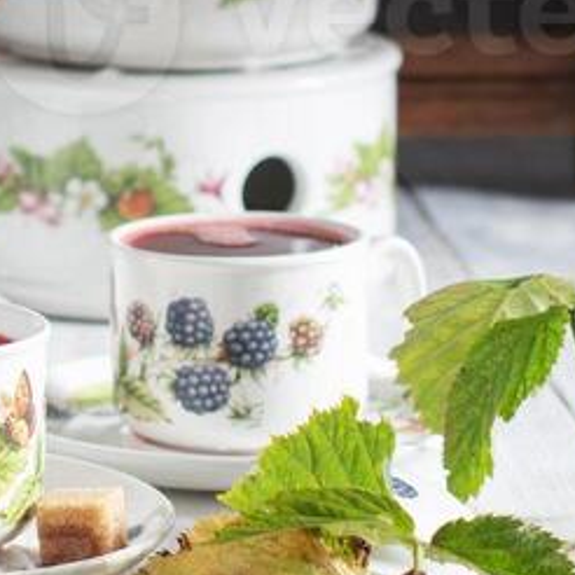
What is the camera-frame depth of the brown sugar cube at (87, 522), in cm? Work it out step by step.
Edges: (35, 526), (128, 526)
Actual span across the view ≈ 2.9 cm
Span in the image = 128 - 35 = 93 px
Focal length ≈ 2940 px
Distance from the camera = focal length · actual span / span in the image = 2940 · 2.9 / 93 = 91.7 cm
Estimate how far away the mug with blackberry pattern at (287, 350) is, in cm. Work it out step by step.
Edges: (111, 292), (424, 292)
Actual span across the view ≈ 10.9 cm
Span in the image = 424 - 111 = 313 px
Distance from the camera = focal length · actual span / span in the image = 2940 · 10.9 / 313 = 102.4 cm
